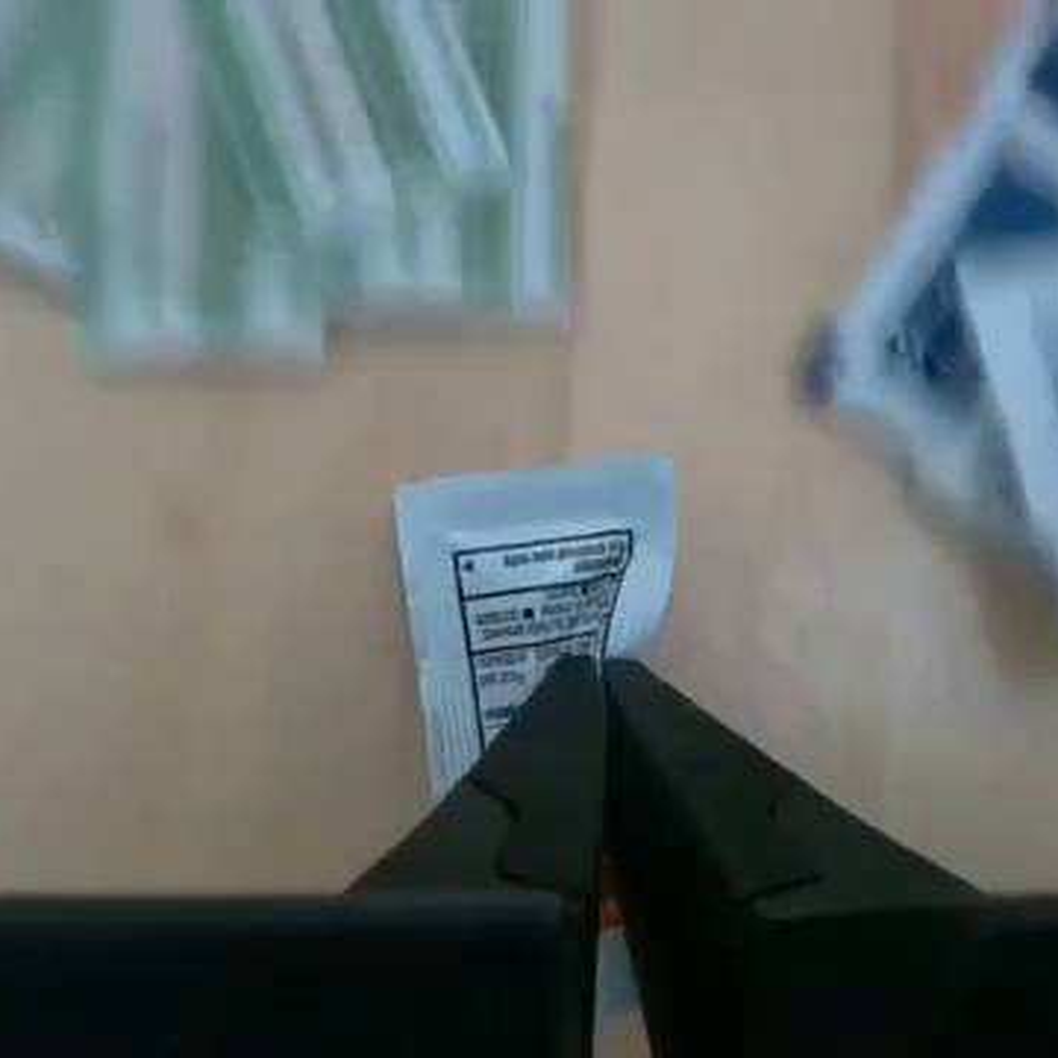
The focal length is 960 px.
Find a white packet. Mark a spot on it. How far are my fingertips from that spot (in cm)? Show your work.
Where the fingertips would meet: pixel (602, 689), depth ~ 10.9 cm
White packet: pixel (539, 548), depth ~ 12.1 cm
Forward = object depth - fingertip depth = 12.1 - 10.9 = 1.2 cm
Right of the fingertips ~ -0.7 cm
Down from the fingertips ~ -1.6 cm
Distance = sqrt(forward**2 + right**2 + down**2) = sqrt(1.2**2 + (-0.7)**2 + (-1.6)**2) = 2.1 cm
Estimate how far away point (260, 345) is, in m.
0.13
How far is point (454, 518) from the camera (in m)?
0.12
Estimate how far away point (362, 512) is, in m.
0.13
